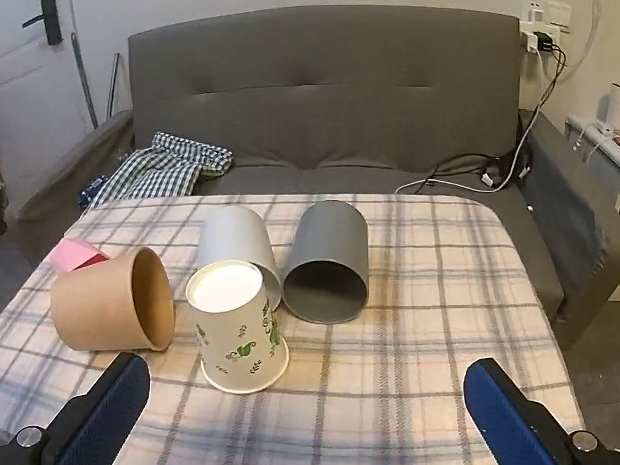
1. Starting a slow upward pan at the bottom of the picture, which would a viewer see before the other: the grey cup located at <344, 247> or the white cup located at <241, 344>?
The white cup.
2. If you're looking at the white cup located at <241, 344> in the image and want to look at the grey cup located at <344, 247> next, which way do you shift your gaze, right or left?
Right.
3. If the wrist camera were aimed at the white cup located at <241, 344>, which way should it pan to aim at the grey cup located at <344, 247>, left or right?
Right.
